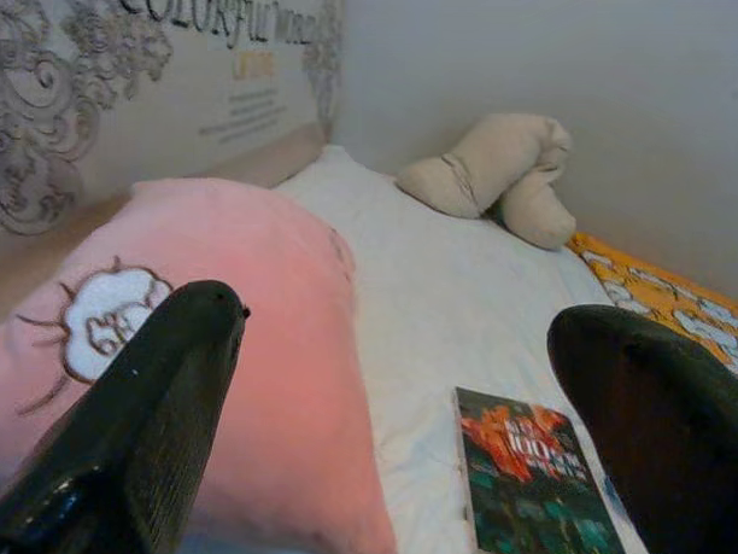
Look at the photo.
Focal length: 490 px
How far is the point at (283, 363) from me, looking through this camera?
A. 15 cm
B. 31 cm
B
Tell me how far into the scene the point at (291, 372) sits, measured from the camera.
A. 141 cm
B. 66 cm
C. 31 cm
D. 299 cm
C
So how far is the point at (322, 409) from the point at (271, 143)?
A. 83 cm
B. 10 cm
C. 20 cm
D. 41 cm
A
